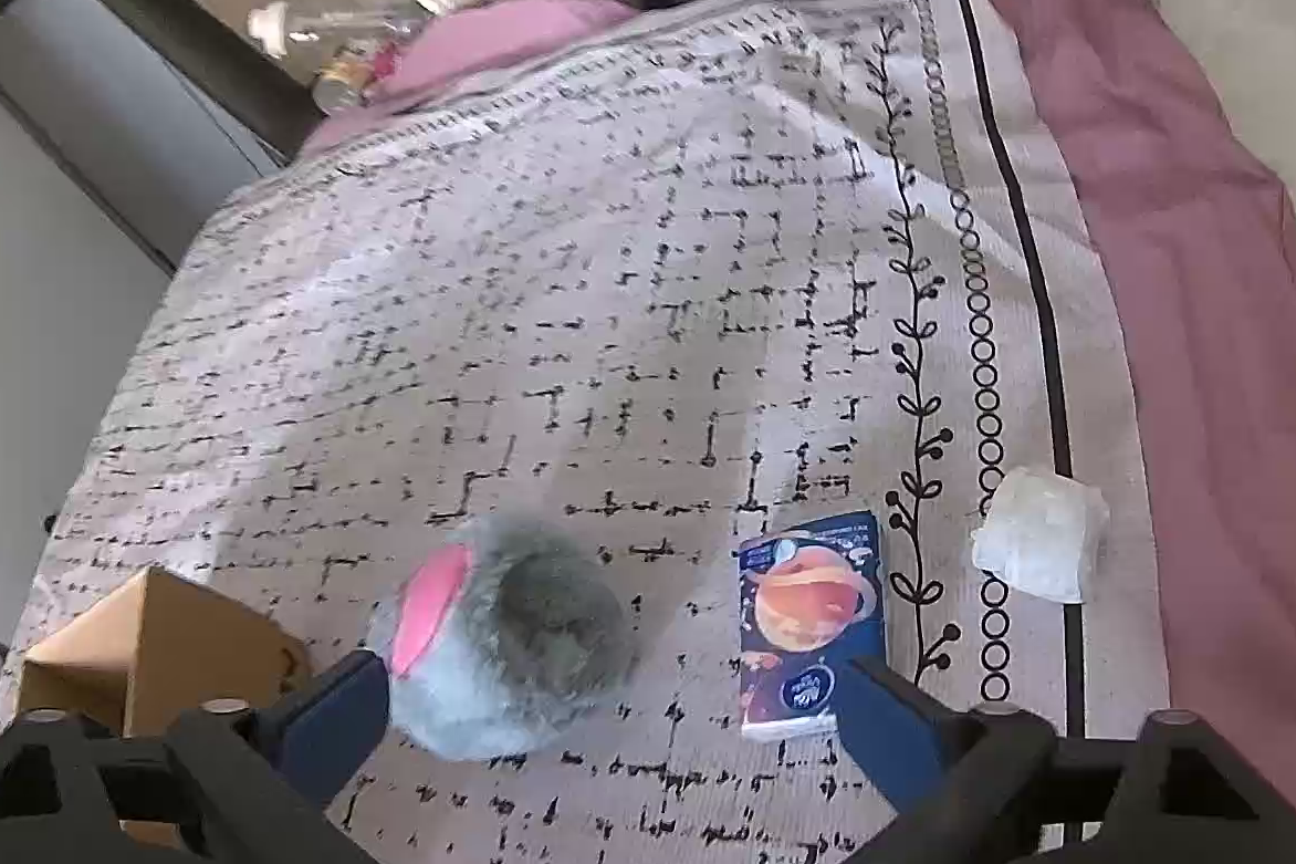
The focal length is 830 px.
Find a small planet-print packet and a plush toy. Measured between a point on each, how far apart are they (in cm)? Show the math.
Small planet-print packet: pixel (811, 581), depth ~ 26.6 cm
Plush toy: pixel (504, 641), depth ~ 25.5 cm
Gap in the image plane ~ 10.1 cm
Depth gap = 26.6 - 25.5 = 1.1 cm
Straight-line distance = sqrt(gap in the image plane**2 + depth gap**2) = sqrt(10.1**2 + 1.1**2) = 10.2 cm
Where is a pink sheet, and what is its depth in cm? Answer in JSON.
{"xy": [1291, 565], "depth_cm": 19.1}
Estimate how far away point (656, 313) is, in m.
0.391
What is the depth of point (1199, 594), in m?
0.214
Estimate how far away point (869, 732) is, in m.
0.112
